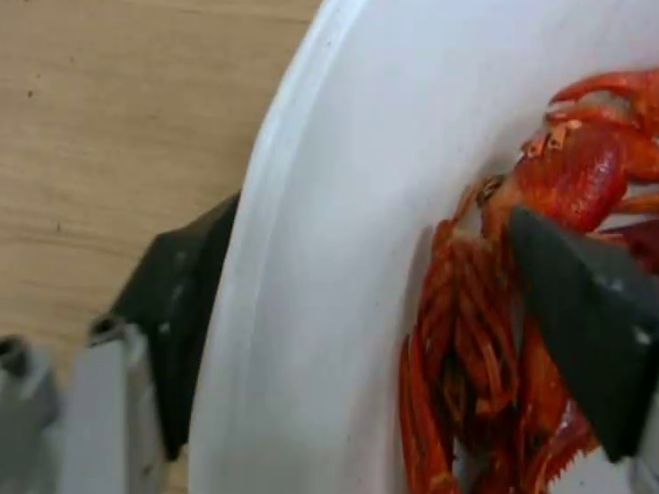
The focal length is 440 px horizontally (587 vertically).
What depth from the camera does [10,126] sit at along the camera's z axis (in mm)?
214

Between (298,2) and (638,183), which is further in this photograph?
(298,2)

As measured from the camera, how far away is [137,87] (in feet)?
0.711

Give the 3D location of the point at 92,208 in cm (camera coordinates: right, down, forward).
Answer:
(-10.4, -1.3, 19.3)

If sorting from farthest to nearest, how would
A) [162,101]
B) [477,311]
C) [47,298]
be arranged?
[162,101] > [47,298] > [477,311]

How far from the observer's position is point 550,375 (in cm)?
12.7

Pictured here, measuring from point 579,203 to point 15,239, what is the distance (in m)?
0.225

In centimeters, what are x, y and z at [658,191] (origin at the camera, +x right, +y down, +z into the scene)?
(11.8, -1.5, 15.1)

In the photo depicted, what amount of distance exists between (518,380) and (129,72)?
0.677 ft

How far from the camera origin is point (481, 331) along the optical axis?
136 millimetres

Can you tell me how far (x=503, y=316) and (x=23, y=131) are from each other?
22.4cm

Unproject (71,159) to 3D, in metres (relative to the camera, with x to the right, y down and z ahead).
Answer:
(-0.120, -0.031, 0.204)

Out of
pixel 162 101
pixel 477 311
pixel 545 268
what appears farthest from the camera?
pixel 162 101

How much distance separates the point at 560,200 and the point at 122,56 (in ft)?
0.694

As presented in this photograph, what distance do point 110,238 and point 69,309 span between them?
27 millimetres

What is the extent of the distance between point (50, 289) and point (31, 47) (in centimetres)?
11.5

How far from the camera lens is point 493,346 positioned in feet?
0.440

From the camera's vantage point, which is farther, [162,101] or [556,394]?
[162,101]

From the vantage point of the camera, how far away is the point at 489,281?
139 millimetres

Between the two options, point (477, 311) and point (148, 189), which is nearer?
point (477, 311)

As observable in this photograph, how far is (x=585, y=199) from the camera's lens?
0.467 ft

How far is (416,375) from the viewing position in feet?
0.470

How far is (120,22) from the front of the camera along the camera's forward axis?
0.234 meters
